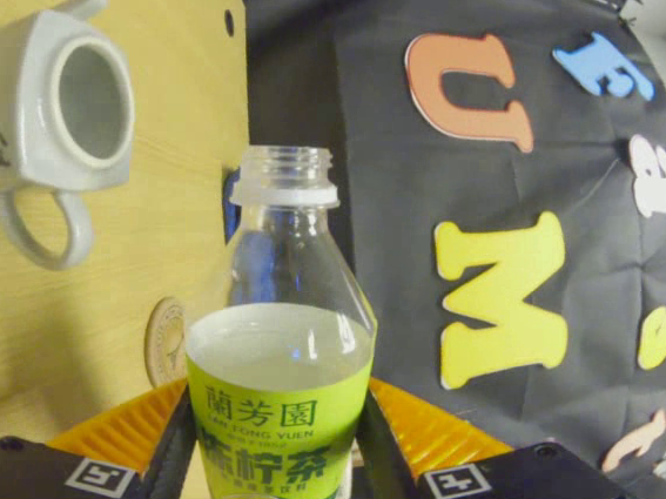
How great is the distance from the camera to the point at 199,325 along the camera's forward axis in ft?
0.353

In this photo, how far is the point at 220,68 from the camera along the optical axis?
549 millimetres

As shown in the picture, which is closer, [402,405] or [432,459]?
[432,459]

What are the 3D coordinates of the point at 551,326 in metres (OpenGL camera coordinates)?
(0.465, -0.194, -0.682)

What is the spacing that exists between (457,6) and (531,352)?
0.977 metres

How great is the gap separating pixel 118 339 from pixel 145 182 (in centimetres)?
16.7

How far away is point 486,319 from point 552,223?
0.280 metres

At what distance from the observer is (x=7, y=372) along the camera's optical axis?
132 mm

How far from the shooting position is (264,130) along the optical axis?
2.298 feet

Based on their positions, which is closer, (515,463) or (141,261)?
(515,463)

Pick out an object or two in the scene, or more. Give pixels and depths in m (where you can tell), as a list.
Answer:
- round coaster [166, 341]: 0.316 m
- white teapot [27, 107]
- water bottle [280, 395]

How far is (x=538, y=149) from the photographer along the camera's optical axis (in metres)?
0.744

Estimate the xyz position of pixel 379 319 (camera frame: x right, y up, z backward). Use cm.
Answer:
(8.7, -14.5, -67.0)

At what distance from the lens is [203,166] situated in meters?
0.469

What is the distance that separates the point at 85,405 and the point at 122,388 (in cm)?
4.9

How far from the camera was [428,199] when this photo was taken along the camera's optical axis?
707mm

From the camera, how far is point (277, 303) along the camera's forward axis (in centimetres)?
10.6

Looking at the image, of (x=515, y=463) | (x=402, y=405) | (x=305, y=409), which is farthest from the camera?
(x=402, y=405)
